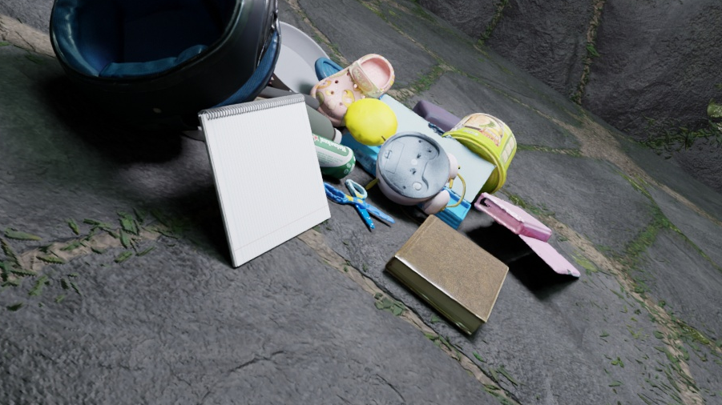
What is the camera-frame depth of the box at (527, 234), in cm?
127.4
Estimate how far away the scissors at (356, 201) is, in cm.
111.6
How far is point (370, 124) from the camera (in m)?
1.232
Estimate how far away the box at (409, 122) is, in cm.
128.8
